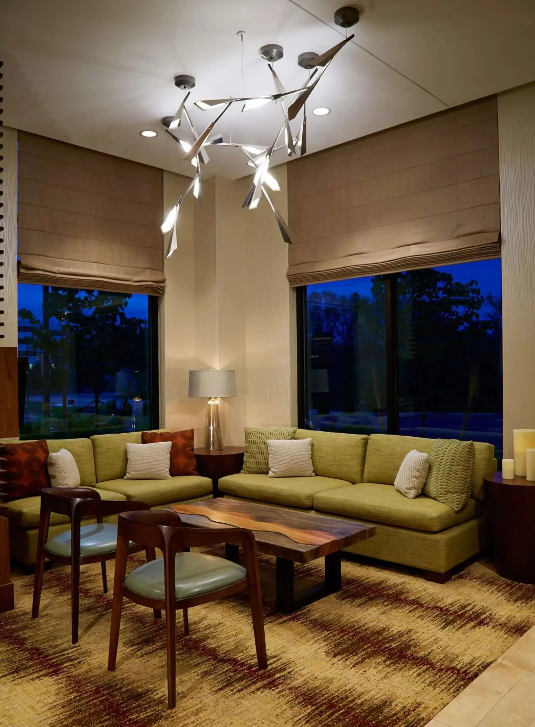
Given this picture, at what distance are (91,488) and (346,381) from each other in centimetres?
244

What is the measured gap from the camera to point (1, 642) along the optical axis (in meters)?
2.97

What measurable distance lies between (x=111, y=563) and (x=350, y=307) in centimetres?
295

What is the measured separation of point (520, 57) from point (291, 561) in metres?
3.28

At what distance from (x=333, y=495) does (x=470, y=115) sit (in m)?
2.99

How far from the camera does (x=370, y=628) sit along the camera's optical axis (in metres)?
3.08

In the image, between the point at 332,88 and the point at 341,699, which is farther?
the point at 332,88

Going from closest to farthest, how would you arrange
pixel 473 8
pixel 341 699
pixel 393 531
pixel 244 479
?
pixel 341 699, pixel 473 8, pixel 393 531, pixel 244 479

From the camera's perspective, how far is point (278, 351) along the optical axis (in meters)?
5.74

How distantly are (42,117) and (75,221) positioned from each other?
3.15 ft

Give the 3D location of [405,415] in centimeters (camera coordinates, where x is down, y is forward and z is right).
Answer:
(44, 502, 117)

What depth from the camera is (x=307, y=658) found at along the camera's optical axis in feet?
9.08

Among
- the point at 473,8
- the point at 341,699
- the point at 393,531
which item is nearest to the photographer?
the point at 341,699

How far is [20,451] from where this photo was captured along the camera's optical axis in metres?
4.30

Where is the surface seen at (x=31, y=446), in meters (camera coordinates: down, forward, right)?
(0.61, 4.38, -1.75)

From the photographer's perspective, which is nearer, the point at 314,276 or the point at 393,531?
the point at 393,531

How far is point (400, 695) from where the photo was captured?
2435 mm

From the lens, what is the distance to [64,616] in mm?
3277

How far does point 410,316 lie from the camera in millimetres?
5001

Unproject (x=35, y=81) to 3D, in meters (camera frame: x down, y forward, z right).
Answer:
(-1.81, 3.82, -1.49)

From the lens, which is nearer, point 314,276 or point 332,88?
point 332,88

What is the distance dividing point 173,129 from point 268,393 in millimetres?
2612

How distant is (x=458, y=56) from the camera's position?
3600mm
